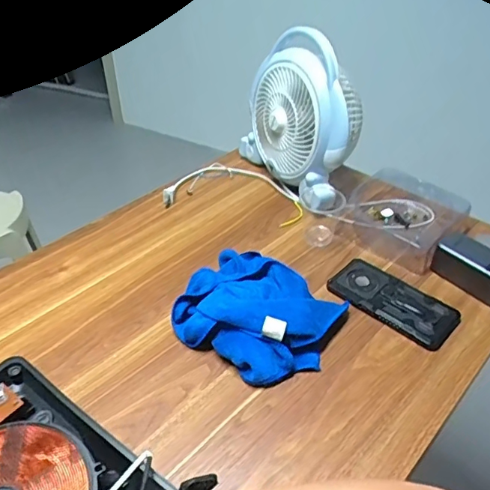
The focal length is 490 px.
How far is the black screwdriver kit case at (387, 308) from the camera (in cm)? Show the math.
Opposite edges: (339, 270), (449, 336)
Physical size ≈ 17.7 cm
Size in pixels = √((449 − 339)² + (336 − 270)²) = 128 px
Depth = focal length × physical size / size in pixels = 490 × 17.7 / 128 = 67.8 cm
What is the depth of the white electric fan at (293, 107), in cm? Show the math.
Opposite edges: (326, 38), (275, 178)
Physical size ≈ 26.5 cm
Size in pixels = √((326 − 275)² + (178 − 38)²) = 149 px
Depth = focal length × physical size / size in pixels = 490 × 26.5 / 149 = 87.1 cm
